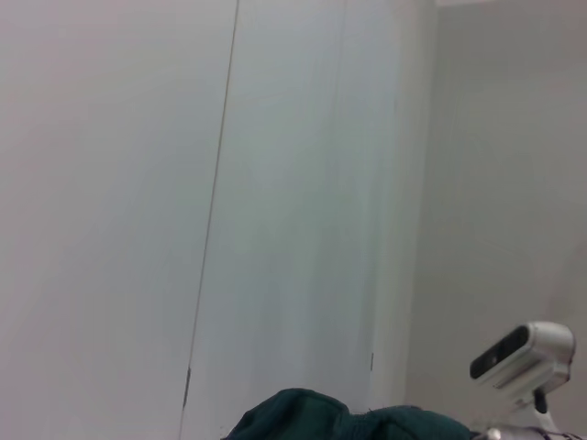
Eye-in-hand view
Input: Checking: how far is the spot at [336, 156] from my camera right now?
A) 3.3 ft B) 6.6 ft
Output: A
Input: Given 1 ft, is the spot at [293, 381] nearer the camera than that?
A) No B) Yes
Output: A
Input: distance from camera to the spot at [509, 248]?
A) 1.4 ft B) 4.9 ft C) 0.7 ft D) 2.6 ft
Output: B
